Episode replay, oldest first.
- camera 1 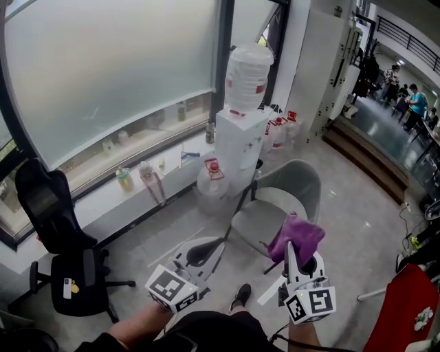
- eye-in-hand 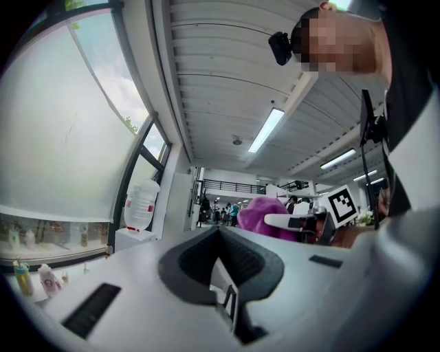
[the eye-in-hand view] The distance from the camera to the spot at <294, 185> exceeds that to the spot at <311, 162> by 1.57 m.
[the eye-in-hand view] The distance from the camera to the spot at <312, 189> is 3.57 m.
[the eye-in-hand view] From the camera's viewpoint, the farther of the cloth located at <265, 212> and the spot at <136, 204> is the spot at <136, 204>.
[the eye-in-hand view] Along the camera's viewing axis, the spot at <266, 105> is 1.51 m out.
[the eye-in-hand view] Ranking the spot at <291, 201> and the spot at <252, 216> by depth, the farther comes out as the spot at <291, 201>.
